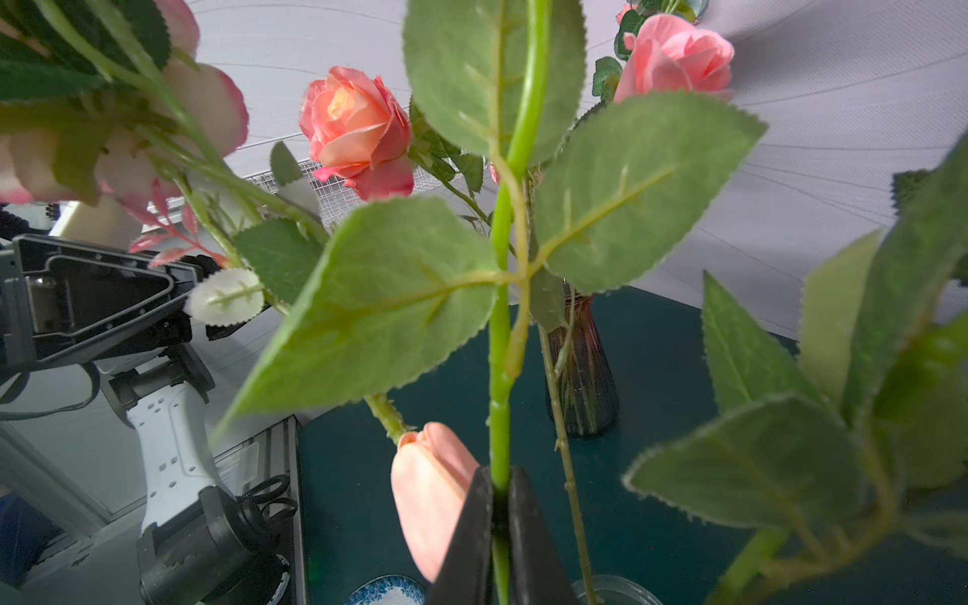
What is the current distance between the fingertips and the bright green stem @ x=500, y=341? Measure in mm. Number only.
=> 43
